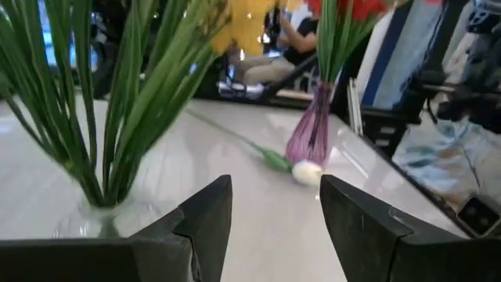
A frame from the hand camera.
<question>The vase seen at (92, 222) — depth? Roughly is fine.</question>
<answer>About 26 centimetres.</answer>
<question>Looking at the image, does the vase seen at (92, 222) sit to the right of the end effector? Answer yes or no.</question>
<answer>No.</answer>
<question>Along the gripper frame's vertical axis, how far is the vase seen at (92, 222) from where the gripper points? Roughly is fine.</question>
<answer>Down: 11 centimetres.</answer>
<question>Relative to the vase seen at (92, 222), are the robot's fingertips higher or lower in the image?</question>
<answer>Higher.</answer>
